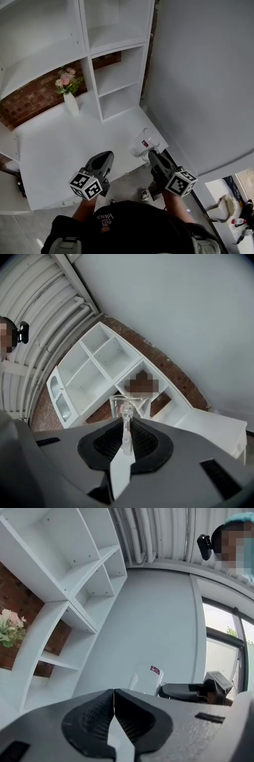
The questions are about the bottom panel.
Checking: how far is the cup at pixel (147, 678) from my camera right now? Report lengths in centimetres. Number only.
19.6
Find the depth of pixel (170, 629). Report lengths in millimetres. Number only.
867
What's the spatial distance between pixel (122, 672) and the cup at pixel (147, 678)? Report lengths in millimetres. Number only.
599
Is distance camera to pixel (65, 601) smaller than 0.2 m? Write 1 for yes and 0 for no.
0
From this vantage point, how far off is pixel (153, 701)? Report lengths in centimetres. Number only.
6.9
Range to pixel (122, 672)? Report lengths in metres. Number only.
0.747
